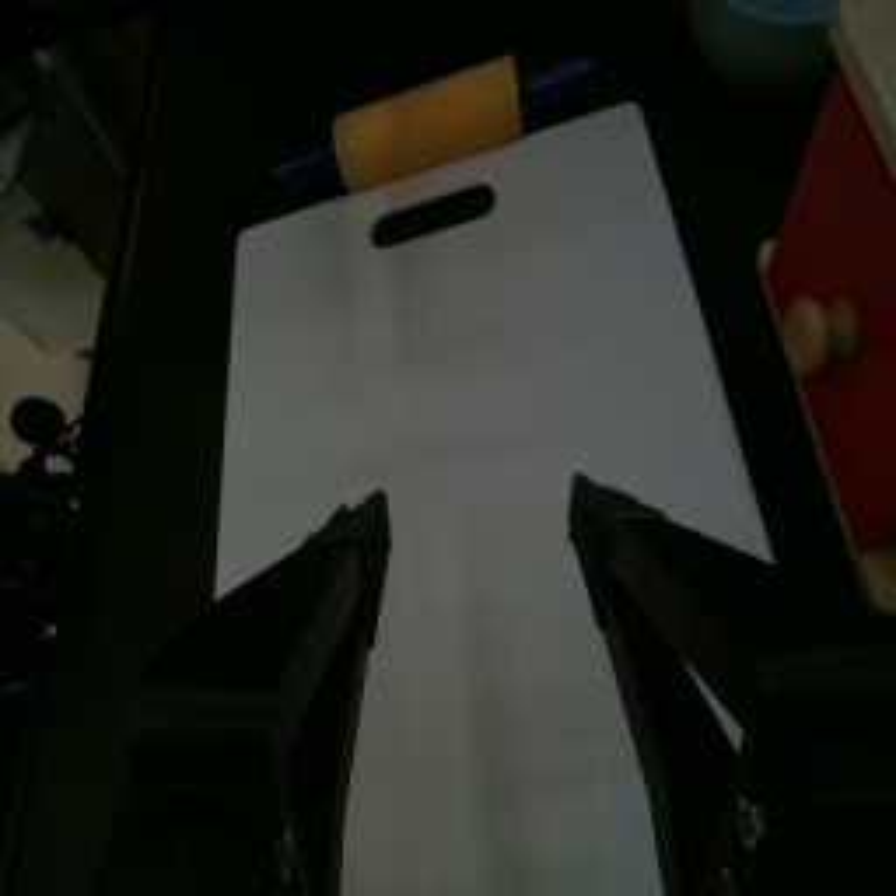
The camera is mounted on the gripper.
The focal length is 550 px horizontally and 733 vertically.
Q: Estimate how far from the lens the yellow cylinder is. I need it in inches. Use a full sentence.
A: The yellow cylinder appears at a camera distance of 12.5 inches.
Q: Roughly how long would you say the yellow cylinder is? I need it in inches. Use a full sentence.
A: In the real world, the longest dimension of the yellow cylinder is about 4.3 inches.
